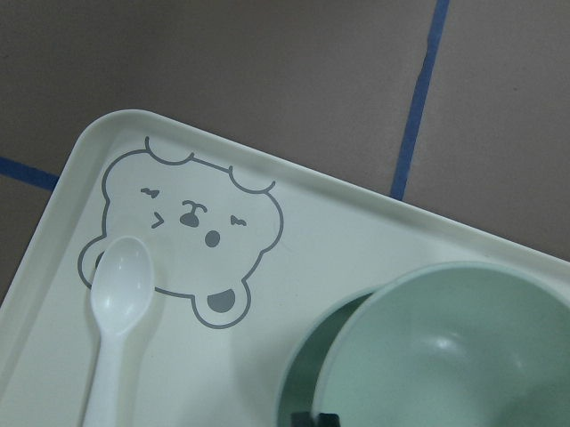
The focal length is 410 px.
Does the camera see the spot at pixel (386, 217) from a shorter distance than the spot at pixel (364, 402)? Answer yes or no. No
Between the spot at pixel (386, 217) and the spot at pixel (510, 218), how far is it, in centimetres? 9.6 cm
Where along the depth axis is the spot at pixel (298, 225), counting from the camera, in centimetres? 26.7 cm
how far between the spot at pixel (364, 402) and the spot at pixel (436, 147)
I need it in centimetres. 18.5 cm
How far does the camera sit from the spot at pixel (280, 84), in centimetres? 28.5 cm
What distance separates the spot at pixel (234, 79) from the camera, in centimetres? 28.0 cm
